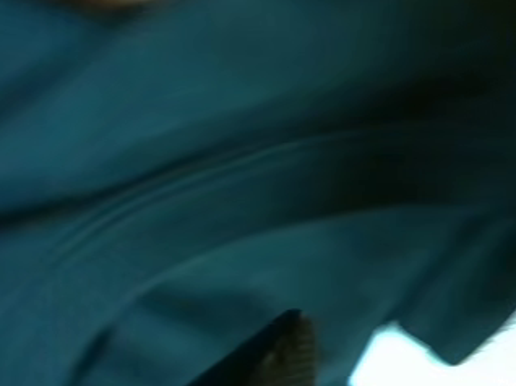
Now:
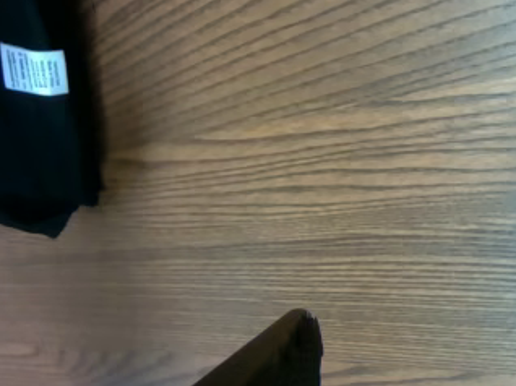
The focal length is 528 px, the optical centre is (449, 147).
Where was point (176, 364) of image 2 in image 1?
out of view
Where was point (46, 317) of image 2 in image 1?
out of view
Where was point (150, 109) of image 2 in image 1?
out of view
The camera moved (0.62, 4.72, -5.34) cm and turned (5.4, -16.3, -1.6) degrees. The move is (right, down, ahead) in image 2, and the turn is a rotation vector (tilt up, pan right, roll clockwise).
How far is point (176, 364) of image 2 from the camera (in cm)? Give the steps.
Match in image 1: out of view, so can't triangulate
Depth ≈ 40.8 cm
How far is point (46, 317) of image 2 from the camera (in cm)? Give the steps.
Match in image 1: out of view, so can't triangulate
Depth ≈ 45.6 cm
